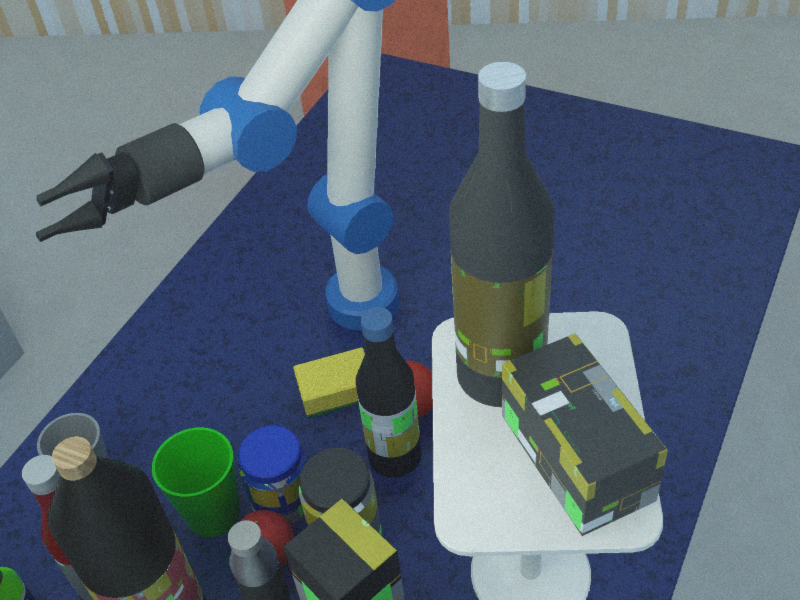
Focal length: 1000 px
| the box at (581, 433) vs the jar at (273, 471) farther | The jar. |
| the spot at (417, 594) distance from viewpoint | 100.6 centimeters. |
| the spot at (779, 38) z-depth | 318.9 centimeters. |
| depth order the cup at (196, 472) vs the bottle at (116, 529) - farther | The cup. |
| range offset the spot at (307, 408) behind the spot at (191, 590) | 21.7 centimeters. |
